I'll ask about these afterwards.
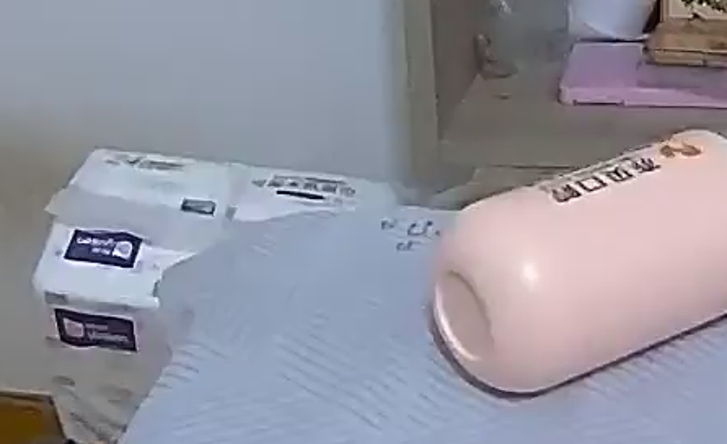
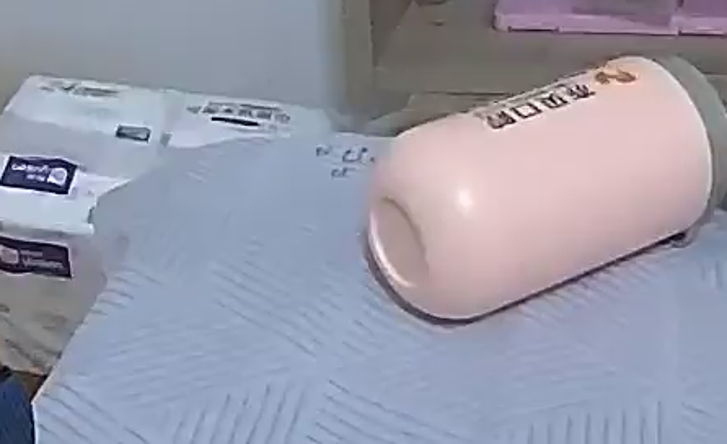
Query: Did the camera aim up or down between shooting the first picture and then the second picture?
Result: down
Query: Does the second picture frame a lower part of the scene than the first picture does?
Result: yes
